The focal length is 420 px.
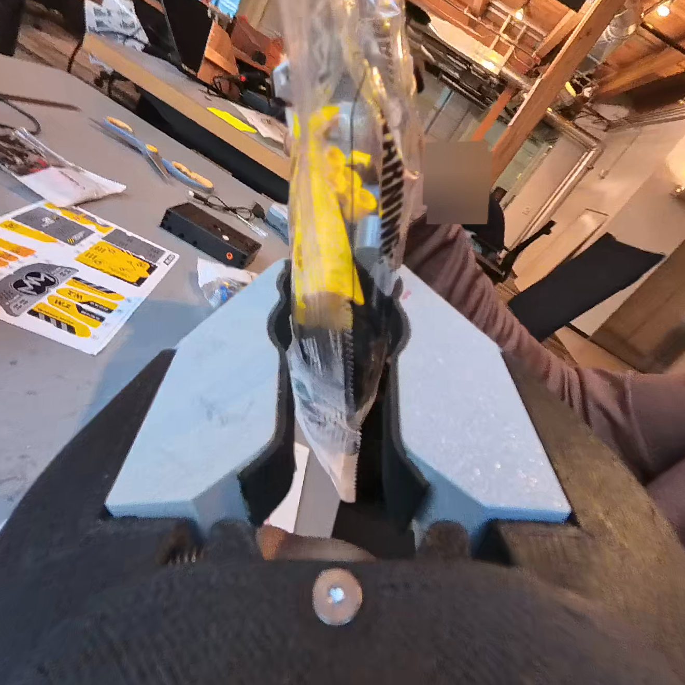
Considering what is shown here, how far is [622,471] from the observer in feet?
0.233

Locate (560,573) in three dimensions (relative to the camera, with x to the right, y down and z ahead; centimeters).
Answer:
(2.9, 3.0, 5.9)

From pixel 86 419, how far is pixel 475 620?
0.246m

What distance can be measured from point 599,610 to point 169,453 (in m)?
0.065

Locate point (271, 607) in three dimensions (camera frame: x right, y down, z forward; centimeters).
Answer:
(-0.8, 3.0, 5.2)

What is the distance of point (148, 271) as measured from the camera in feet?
1.263

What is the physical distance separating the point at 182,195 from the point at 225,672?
61.8cm

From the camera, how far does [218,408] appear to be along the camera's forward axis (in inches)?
3.16

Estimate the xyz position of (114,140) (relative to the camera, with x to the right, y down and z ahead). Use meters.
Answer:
(-0.344, -0.307, 0.598)

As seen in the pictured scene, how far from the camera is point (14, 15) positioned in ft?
5.672

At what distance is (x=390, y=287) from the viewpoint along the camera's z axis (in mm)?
110

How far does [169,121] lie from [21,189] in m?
0.528

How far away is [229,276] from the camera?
406mm

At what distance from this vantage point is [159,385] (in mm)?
85

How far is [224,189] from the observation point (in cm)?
69.3

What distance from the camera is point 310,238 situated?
10.0cm
